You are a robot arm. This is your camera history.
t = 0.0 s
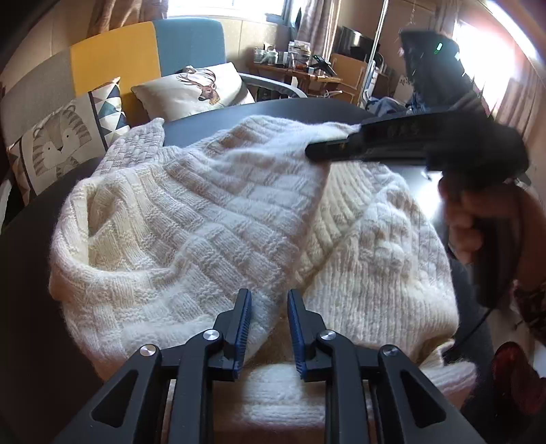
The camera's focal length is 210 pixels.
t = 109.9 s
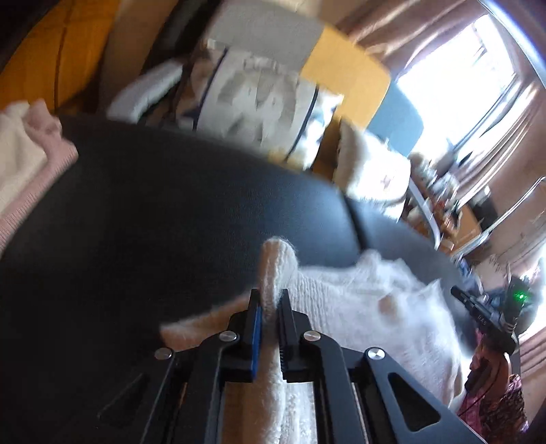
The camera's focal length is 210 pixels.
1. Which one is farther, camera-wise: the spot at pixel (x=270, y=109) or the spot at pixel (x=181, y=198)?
Between the spot at pixel (x=181, y=198) and the spot at pixel (x=270, y=109), the one that lies farther from the camera is the spot at pixel (x=270, y=109).
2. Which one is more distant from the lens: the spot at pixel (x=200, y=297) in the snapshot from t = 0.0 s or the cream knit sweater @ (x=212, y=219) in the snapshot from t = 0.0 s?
Of the two, the spot at pixel (x=200, y=297) in the snapshot from t = 0.0 s and the cream knit sweater @ (x=212, y=219) in the snapshot from t = 0.0 s, the farther is the cream knit sweater @ (x=212, y=219) in the snapshot from t = 0.0 s.
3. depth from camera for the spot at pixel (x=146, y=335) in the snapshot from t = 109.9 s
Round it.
The estimated depth of the spot at pixel (x=146, y=335) in the snapshot from t = 109.9 s from the camera is 12 cm.
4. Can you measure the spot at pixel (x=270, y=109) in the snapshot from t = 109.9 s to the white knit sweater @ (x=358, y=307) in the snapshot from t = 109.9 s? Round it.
The segment joining the spot at pixel (x=270, y=109) in the snapshot from t = 109.9 s and the white knit sweater @ (x=358, y=307) in the snapshot from t = 109.9 s has a length of 59 cm.
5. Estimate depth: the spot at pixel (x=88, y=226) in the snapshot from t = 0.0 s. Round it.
By my estimate, the spot at pixel (x=88, y=226) in the snapshot from t = 0.0 s is 15 cm from the camera.
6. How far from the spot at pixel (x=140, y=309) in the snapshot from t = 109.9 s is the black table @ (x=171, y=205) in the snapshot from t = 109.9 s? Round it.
A string stretched from the black table @ (x=171, y=205) in the snapshot from t = 109.9 s to the spot at pixel (x=140, y=309) in the snapshot from t = 109.9 s would measure 10 cm.
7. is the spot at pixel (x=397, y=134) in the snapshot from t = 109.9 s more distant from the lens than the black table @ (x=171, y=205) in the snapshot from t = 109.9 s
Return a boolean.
true
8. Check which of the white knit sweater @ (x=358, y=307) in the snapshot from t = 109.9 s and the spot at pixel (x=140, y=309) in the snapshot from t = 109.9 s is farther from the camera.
Measured from the camera, the farther of the white knit sweater @ (x=358, y=307) in the snapshot from t = 109.9 s and the spot at pixel (x=140, y=309) in the snapshot from t = 109.9 s is the white knit sweater @ (x=358, y=307) in the snapshot from t = 109.9 s.
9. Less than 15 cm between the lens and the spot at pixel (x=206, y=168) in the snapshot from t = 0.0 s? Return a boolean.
false
